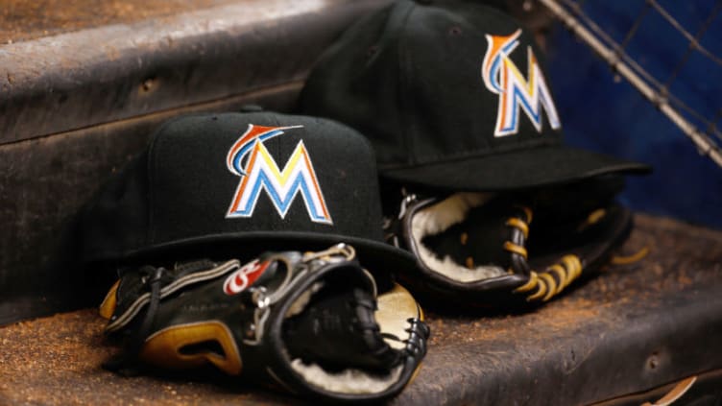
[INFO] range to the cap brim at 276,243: 97.6 centimeters.
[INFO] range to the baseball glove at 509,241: 108.4 centimeters.
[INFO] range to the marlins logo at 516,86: 113.7 centimeters.
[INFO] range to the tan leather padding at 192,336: 92.3 centimeters.
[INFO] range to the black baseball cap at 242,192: 98.2 centimeters.
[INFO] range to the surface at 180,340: 92.6 centimeters.
